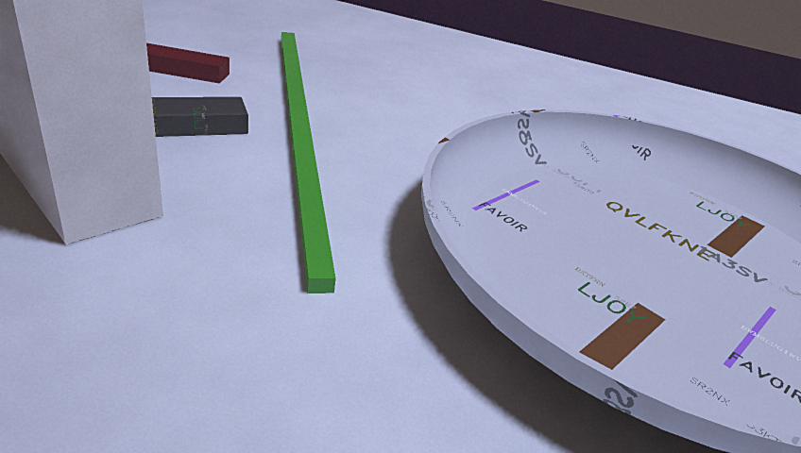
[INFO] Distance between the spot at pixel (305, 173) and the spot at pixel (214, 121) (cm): 6.2
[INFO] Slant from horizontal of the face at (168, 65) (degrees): 90
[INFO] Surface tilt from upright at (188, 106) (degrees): 90
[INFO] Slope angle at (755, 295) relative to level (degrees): 0
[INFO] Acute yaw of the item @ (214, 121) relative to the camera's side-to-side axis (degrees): 21
